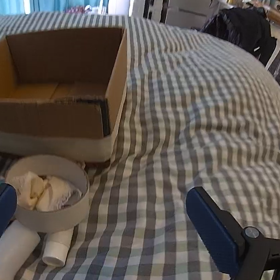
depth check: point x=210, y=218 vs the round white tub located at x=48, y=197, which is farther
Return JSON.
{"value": "round white tub located at x=48, y=197"}
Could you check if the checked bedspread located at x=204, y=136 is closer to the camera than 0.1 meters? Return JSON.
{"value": false}
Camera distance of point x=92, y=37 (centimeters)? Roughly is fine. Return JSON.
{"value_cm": 30}
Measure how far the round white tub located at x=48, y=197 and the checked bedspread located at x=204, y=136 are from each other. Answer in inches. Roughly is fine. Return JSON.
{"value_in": 9}
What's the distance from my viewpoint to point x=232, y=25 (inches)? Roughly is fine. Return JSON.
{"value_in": 41}
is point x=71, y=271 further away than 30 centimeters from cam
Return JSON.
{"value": false}
